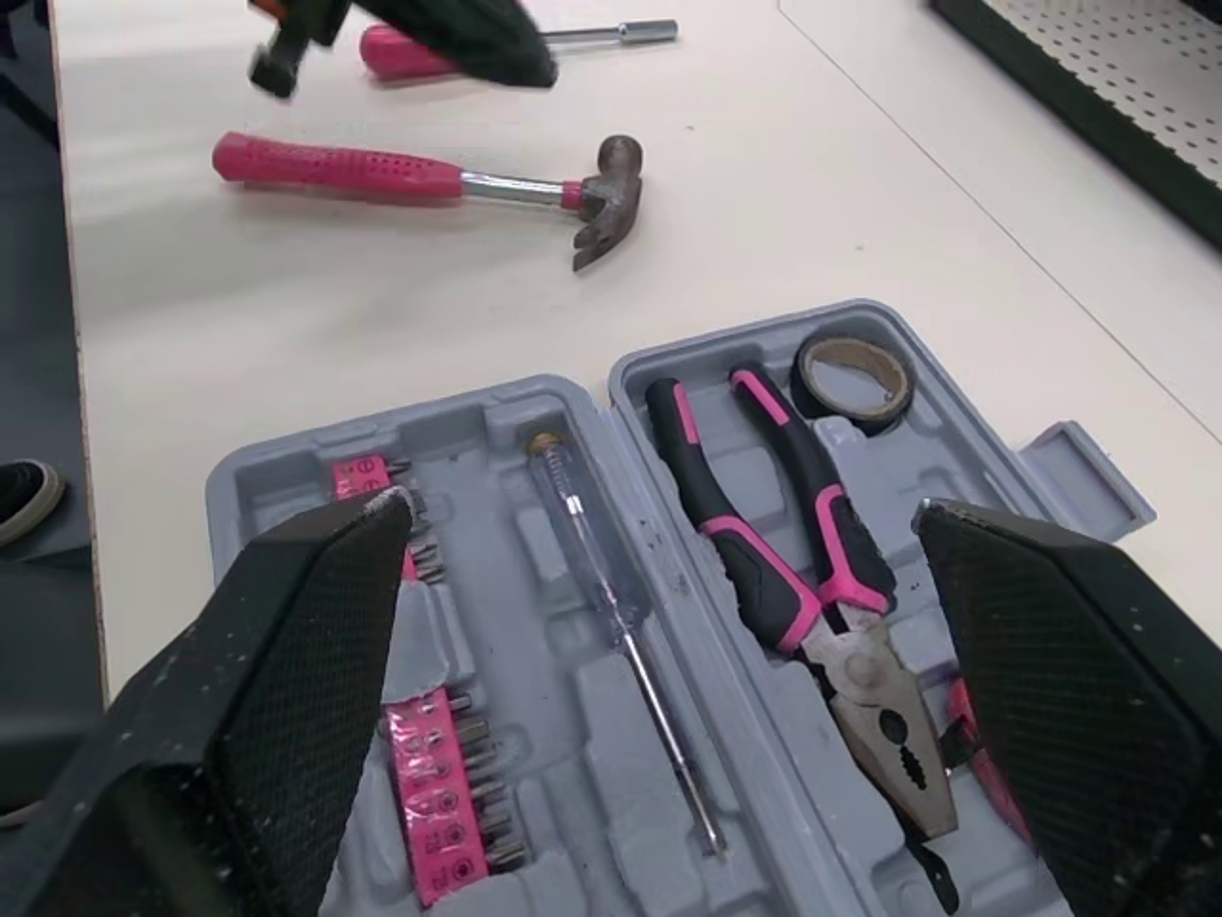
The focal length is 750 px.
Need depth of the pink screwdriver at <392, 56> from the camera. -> 37.4 centimetres.
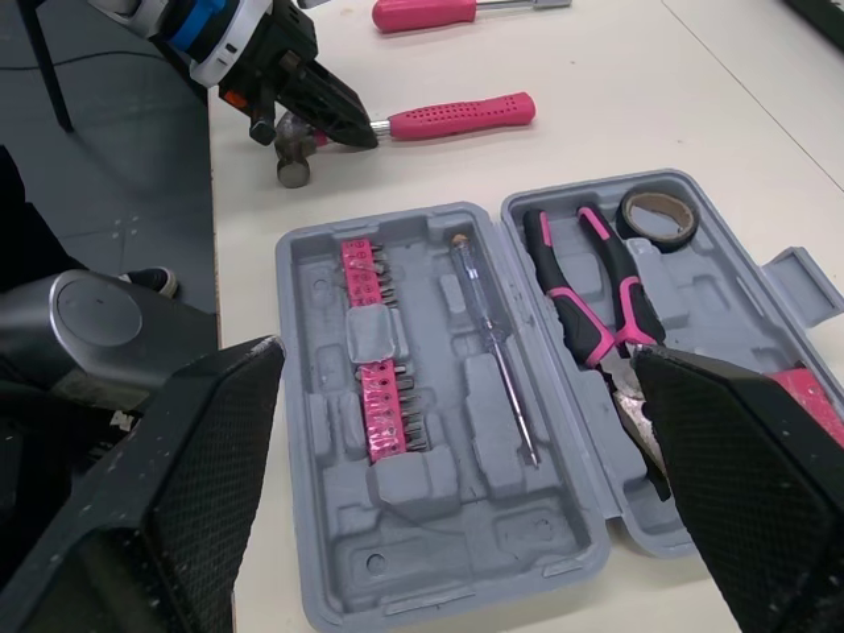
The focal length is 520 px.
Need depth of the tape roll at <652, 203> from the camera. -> 30.7 centimetres.
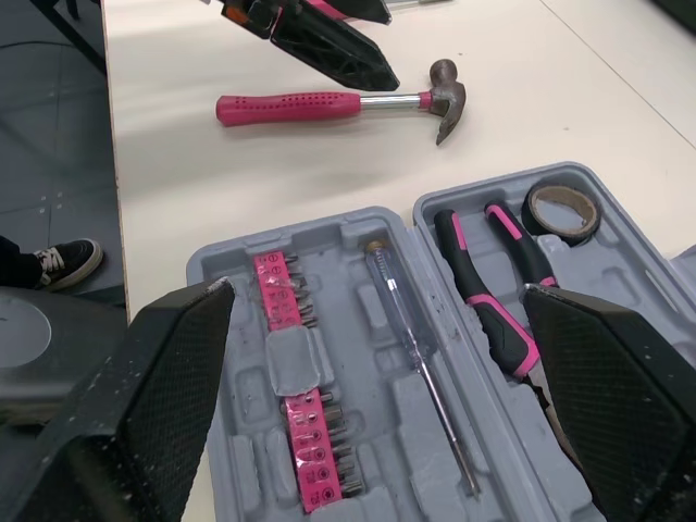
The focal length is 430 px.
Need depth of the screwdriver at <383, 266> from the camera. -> 23.3 centimetres.
